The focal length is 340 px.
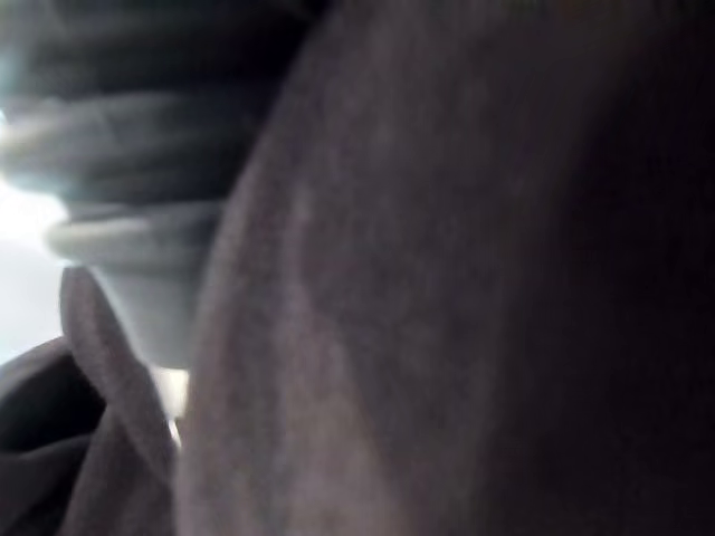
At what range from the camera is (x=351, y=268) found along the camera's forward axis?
5.1 cm

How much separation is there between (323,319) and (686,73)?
0.208 ft

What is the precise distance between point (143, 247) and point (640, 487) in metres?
0.080

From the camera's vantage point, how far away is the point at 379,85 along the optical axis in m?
0.051

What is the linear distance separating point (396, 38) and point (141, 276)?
0.059 meters

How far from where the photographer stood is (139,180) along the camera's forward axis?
57 millimetres

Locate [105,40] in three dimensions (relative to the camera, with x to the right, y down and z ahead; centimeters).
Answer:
(-3.4, -3.4, 4.7)

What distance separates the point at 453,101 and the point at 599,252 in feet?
0.101

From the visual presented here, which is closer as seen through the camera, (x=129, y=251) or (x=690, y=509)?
(x=690, y=509)

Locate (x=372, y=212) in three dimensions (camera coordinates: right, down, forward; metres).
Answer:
(0.004, -0.011, 0.052)

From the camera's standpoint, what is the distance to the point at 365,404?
4.8 centimetres

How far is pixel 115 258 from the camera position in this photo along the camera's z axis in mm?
65

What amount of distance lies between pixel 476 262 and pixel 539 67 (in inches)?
1.21

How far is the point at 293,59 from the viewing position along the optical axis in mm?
50

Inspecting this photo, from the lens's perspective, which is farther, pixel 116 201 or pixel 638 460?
pixel 116 201

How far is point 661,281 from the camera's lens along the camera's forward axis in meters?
0.051

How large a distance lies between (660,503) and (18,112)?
4.56 inches

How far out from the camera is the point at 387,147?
0.052 meters

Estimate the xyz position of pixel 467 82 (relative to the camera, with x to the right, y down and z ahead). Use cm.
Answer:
(1.8, -2.9, 5.0)

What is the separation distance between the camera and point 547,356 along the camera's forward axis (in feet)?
0.137
